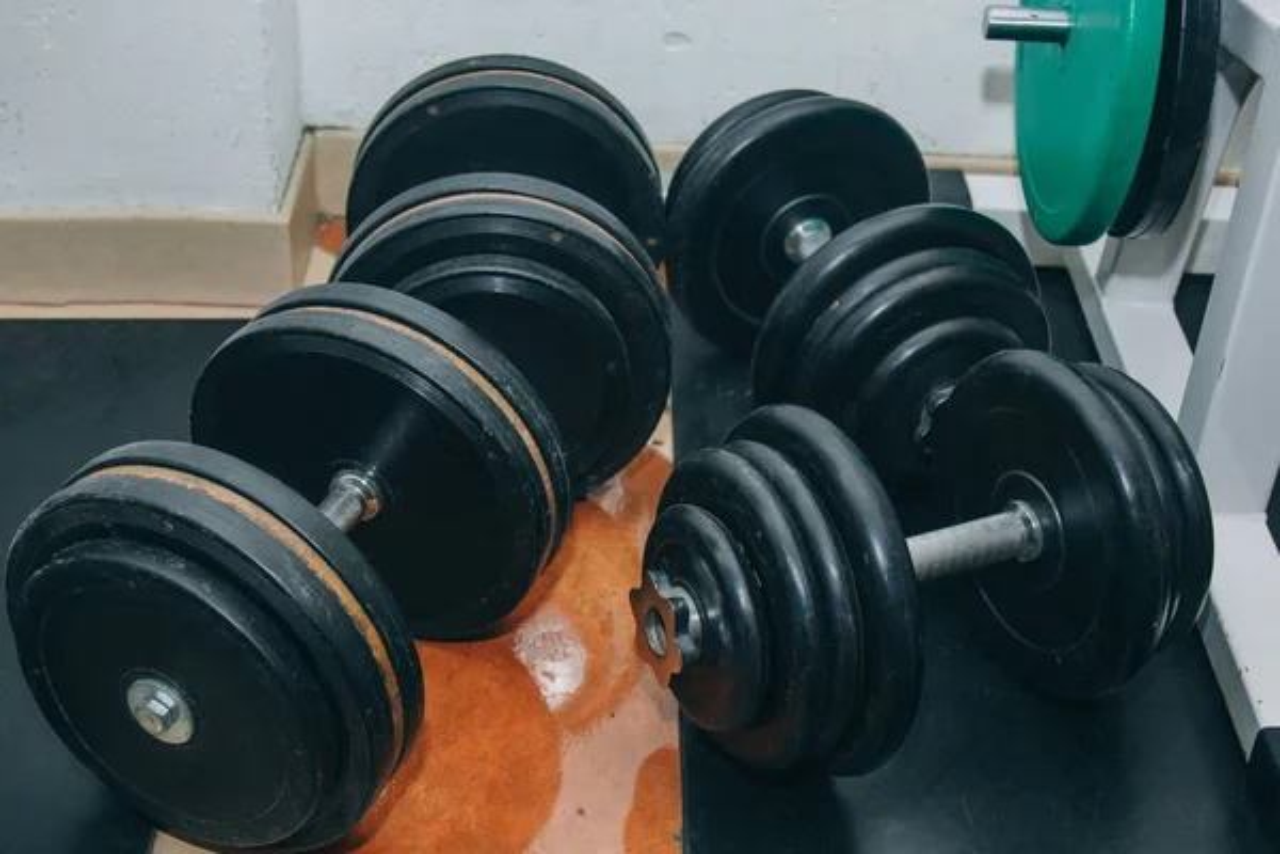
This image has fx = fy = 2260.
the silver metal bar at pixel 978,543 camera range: 1.4 metres.
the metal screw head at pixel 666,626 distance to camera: 1.3 metres.
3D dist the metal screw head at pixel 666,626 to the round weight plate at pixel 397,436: 0.2 metres.
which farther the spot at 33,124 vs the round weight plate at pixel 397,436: The spot at 33,124.
